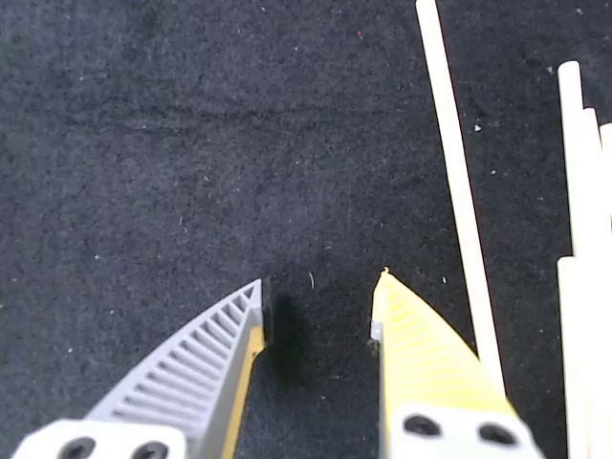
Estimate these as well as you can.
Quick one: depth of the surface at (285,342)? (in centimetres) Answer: 13.6 cm
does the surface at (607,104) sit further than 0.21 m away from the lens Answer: no
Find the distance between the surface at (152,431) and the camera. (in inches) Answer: 2.9 in
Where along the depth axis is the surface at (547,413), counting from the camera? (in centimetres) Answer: 13.7 cm
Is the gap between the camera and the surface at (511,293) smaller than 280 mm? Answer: yes
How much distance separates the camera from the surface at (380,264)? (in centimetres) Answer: 13.9 cm
